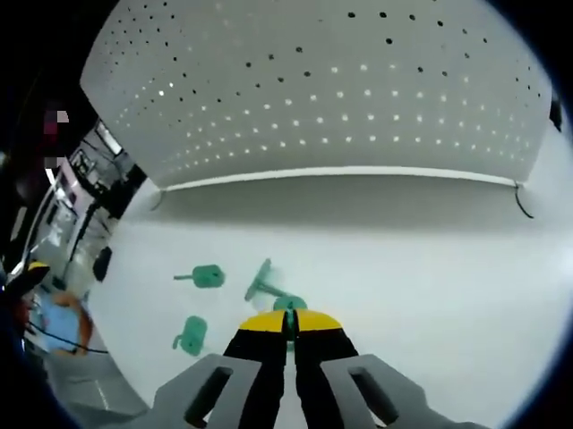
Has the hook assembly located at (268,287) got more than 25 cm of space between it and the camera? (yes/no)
No.
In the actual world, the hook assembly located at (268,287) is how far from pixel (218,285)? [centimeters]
6.5 cm.
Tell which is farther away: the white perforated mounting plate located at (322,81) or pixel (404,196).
Pixel (404,196).
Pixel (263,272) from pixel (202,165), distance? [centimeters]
20.7 cm.
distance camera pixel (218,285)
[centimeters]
18.7 cm.
